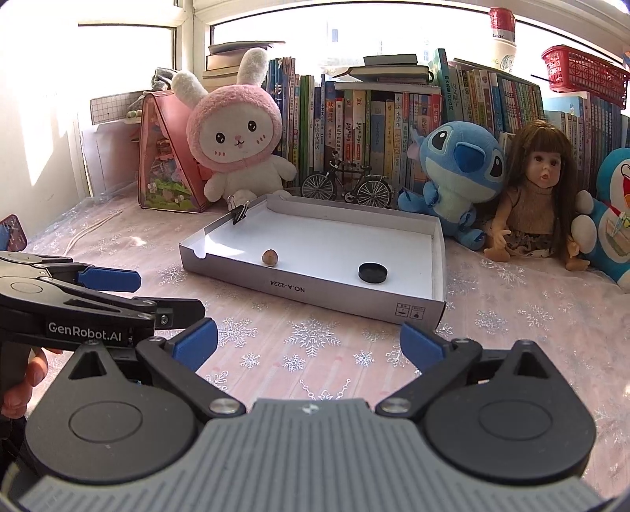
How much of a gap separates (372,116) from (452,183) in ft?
0.771

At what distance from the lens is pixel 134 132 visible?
64.5cm

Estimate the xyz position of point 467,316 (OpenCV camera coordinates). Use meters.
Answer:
(0.165, 0.069, 0.273)

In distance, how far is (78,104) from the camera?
0.484 metres

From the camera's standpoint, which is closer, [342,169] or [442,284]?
[442,284]

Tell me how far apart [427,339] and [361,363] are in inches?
5.54

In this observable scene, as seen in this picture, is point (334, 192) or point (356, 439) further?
point (334, 192)

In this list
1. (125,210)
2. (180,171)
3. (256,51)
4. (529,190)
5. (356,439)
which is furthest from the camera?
(125,210)

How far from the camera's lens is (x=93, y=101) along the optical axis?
521 mm

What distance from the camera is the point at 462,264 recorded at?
0.362 meters

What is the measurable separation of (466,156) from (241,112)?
34.8 centimetres

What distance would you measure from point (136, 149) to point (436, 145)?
2.420 feet

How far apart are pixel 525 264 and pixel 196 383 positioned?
45.5 centimetres

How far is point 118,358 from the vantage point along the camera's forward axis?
2.81 inches

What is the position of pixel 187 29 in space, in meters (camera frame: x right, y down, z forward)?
(-0.404, -0.719, 0.691)

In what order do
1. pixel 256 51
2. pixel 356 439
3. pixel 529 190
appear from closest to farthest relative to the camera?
pixel 356 439
pixel 529 190
pixel 256 51

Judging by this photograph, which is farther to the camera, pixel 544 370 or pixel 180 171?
pixel 180 171

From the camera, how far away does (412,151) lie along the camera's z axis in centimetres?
48.0

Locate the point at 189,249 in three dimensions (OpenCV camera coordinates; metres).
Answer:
(-0.141, -0.001, 0.322)

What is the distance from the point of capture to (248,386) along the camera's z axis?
8.05 inches

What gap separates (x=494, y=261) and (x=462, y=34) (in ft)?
1.911

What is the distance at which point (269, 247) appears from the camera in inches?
15.71

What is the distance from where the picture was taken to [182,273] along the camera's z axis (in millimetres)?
341
